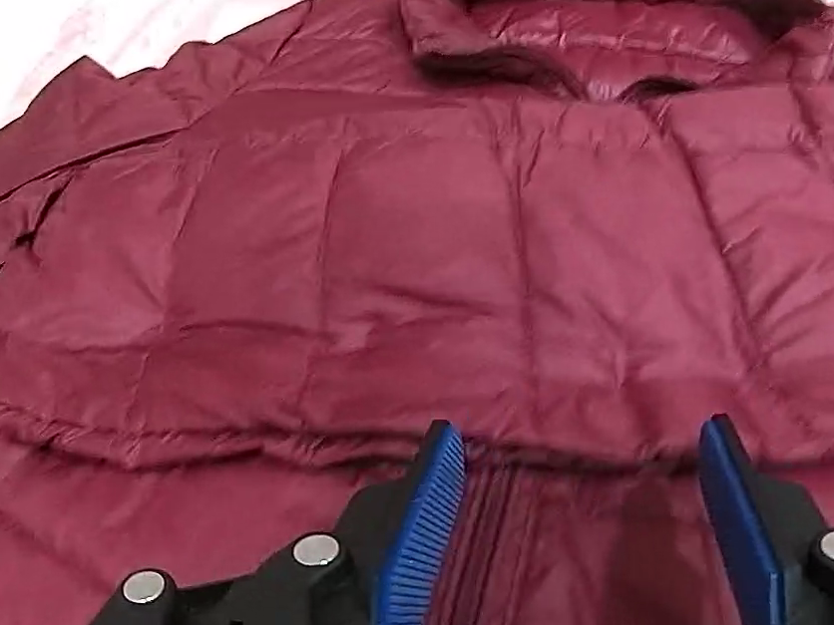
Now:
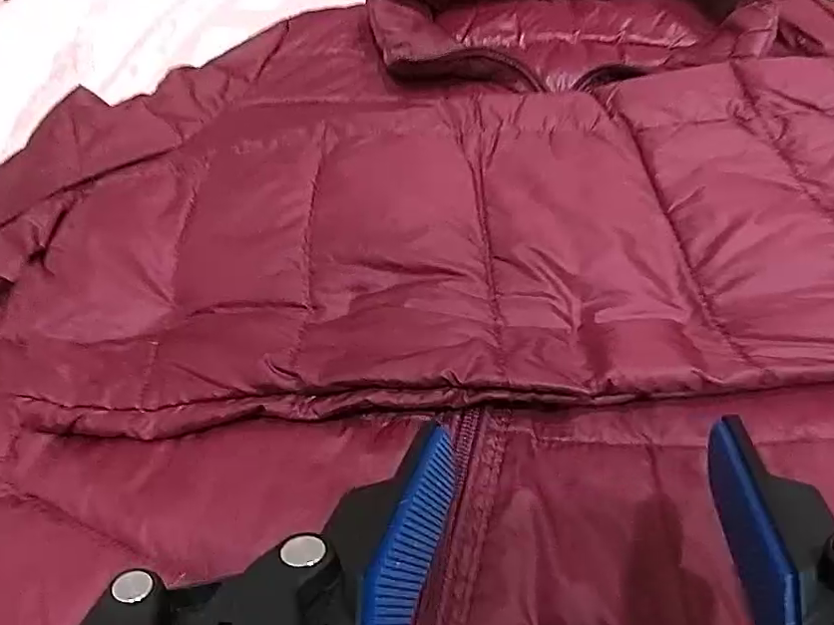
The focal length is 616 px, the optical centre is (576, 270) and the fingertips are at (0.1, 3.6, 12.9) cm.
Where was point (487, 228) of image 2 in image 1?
[523, 257]
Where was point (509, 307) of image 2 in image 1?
[547, 353]
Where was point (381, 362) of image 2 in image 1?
[401, 409]
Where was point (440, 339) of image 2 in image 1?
[469, 387]
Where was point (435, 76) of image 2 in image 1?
[468, 73]
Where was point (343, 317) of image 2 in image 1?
[358, 351]
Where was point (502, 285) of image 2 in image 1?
[539, 327]
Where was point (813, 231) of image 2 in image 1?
out of view
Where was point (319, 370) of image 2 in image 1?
[329, 410]
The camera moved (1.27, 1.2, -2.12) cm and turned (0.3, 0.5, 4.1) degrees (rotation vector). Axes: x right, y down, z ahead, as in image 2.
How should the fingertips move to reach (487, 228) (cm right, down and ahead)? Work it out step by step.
Same point in image 1: (523, 257)
Lens distortion: small
With the camera's turn undone = (523, 257) rotated by (-0.3, -0.5, -4.1) degrees = (517, 264)
Shift in y = 264 - 228 = 36 px
Pixels from centre = 264 - 270 = -6 px
Depth = (focal length * move down - pixels from centre * move ahead) / shift = (616 * 1.2 - (-6) * (-2.12)) / 36 = (739.2 - 12.72) / 36 = 726.48 / 36 = 20.2 cm
Right of the camera = (x - centre x) * depth / focal length = (487 - 576) * 20.2 / 616 = -2.9 cm
Down from the camera = (y - centre y) * depth / focal length = (228 - 270) * 20.2 / 616 = -1.4 cm
From the fingertips = (right, down, depth) - fingertips = (-2.9, -1.4, 20.2) - (0.1, 3.6, 12.9) = (-3.0, -5.0, 7.3) cm
Is that point where the fingertips would close? no
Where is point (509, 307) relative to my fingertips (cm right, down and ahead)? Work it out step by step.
Same point in image 1: (547, 353)
Lens distortion: small
With the camera's turn undone = (547, 353) rotated by (-0.3, -0.5, -4.1) degrees = (548, 358)
Shift in y = 358 - 307 = 51 px
Pixels from centre = 358 - 270 = 88 px
Depth = (focal length * move down - pixels from centre * move ahead) / shift = (616 * 1.2 - 88 * (-2.12)) / 51 = (739.2 - (-186.56)) / 51 = 925.76 / 51 = 18.2 cm
Right of the camera = (x - centre x) * depth / focal length = (509 - 576) * 18.2 / 616 = -2.0 cm
Down from the camera = (y - centre y) * depth / focal length = (307 - 270) * 18.2 / 616 = 1.1 cm
From the fingertips = (right, down, depth) - fingertips = (-2.0, 1.1, 18.2) - (0.1, 3.6, 12.9) = (-2.1, -2.5, 5.3) cm
Is that point where the fingertips would close? no
